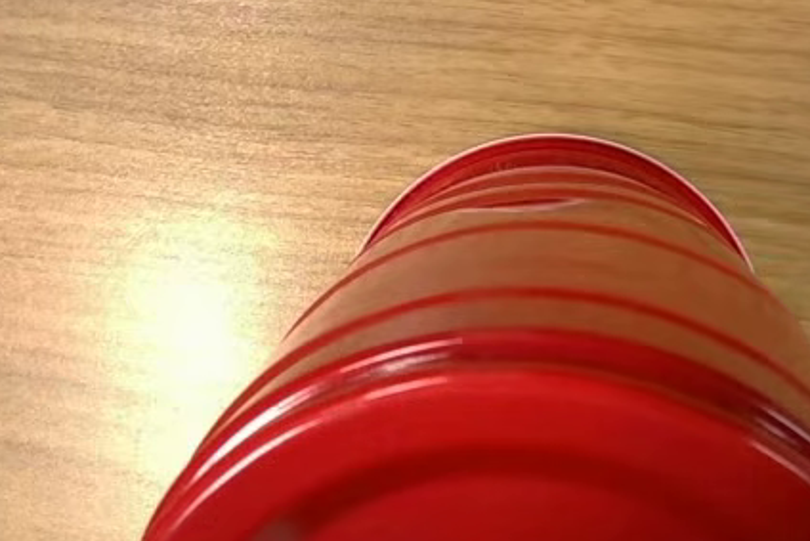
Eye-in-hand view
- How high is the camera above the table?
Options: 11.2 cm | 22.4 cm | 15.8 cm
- 15.8 cm
